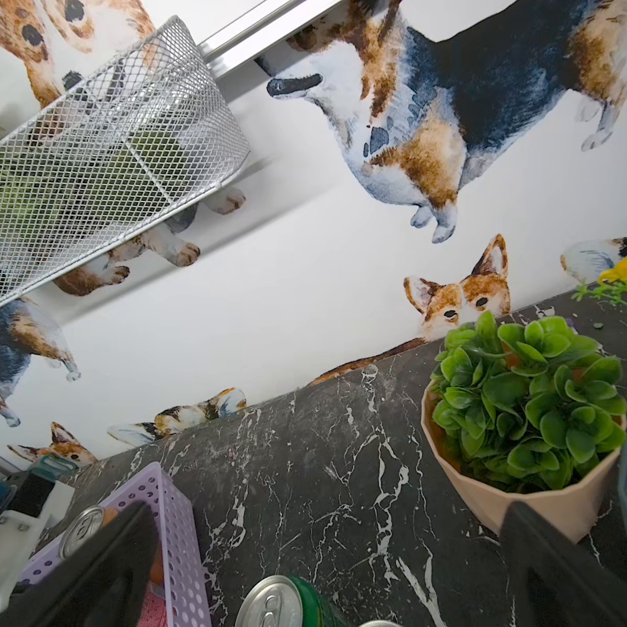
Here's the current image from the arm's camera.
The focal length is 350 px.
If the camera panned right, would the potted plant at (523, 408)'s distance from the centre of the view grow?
No
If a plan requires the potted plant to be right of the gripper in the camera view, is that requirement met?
Yes
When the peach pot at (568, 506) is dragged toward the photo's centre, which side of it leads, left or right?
Left
